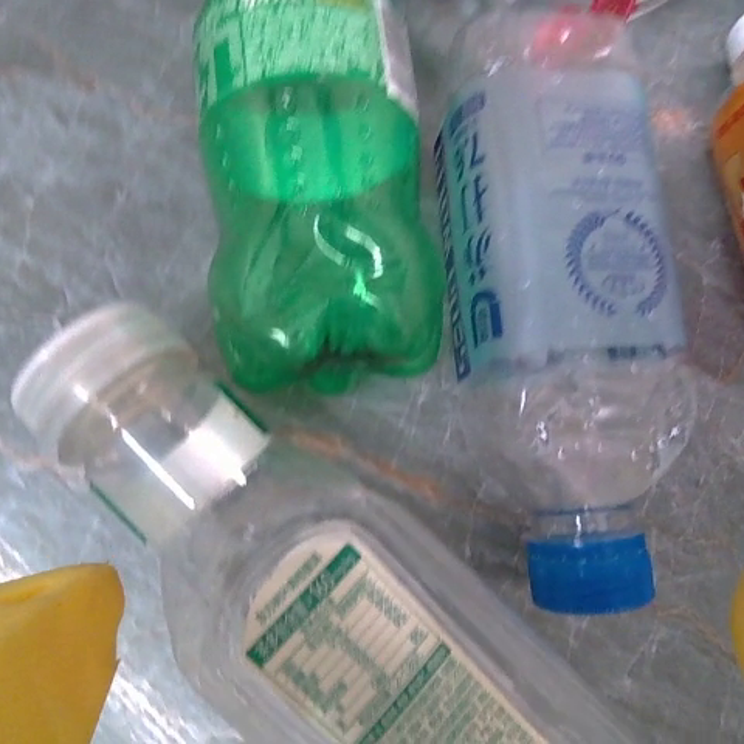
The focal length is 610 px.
One statement says the white cap seen at 117,337 is right of the image centre; another says it is left. Which should be accepted, the second or the first?
[A] the second [B] the first
A
Suppose a check flags an error unless the white cap seen at 117,337 sits right of the gripper from the camera's view. Would the check pass?
[A] yes [B] no
B
